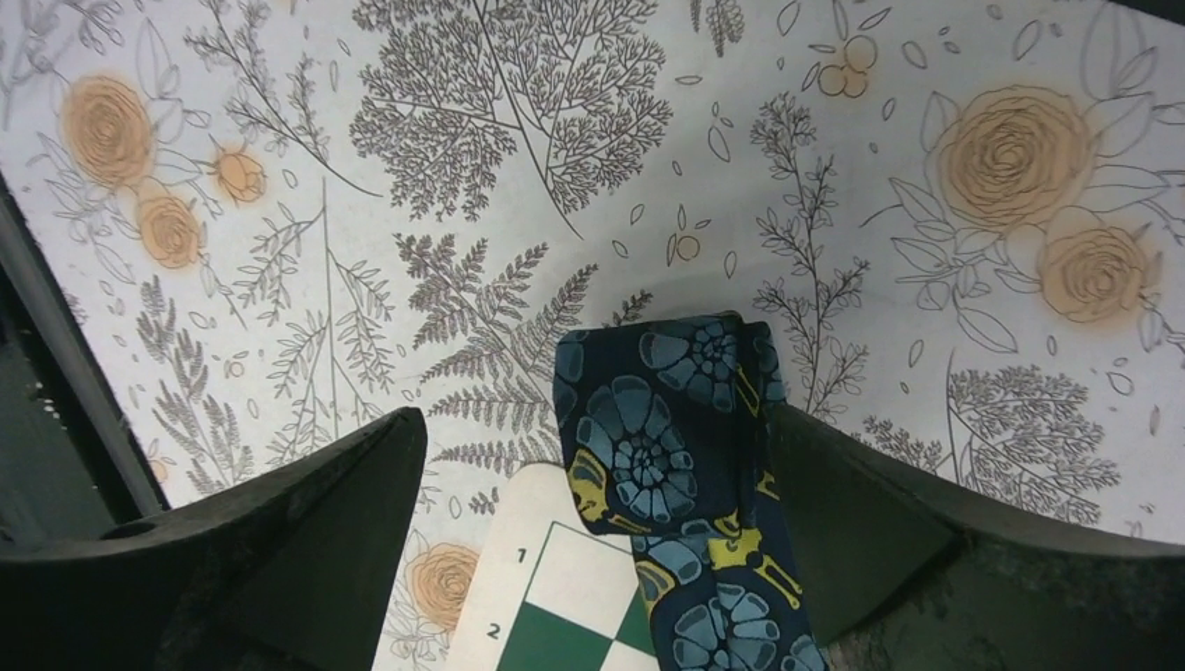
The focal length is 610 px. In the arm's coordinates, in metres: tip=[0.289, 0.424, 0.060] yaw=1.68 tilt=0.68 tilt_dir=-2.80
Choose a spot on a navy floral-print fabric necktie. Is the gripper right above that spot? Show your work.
Navy floral-print fabric necktie: at (664, 387)
Where the gripper would land: (600, 408)
Offset right in the picture: about 0.017 m
Offset up in the picture: about 0.005 m
Picture right, in the arm's axes = (cos(yaw), sin(yaw)) = (cos(1.68), sin(1.68)) = (-0.109, 0.994)
Picture up, in the arm's axes = (-sin(yaw), cos(yaw)) = (-0.994, -0.109)
Move = offset right * picture right + offset up * picture up = 0.017 * (-0.109, 0.994) + 0.005 * (-0.994, -0.109) = (-0.007, 0.016) m
Target = tip + move = (0.289, 0.424) + (-0.007, 0.016) = (0.282, 0.440) m
Distance to move = sqrt((-0.007)^2 + 0.016^2) = 0.017 m
Lined up (within 0.02 m)? 0.017 < 0.02, so yes
